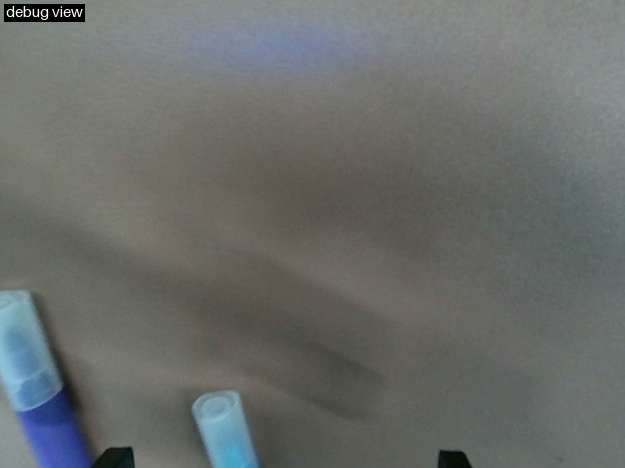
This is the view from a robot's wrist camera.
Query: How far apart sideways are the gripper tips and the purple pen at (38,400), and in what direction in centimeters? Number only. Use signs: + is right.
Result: -8.2
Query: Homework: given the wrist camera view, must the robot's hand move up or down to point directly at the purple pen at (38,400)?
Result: up
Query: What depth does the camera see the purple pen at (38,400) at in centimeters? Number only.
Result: 16.4
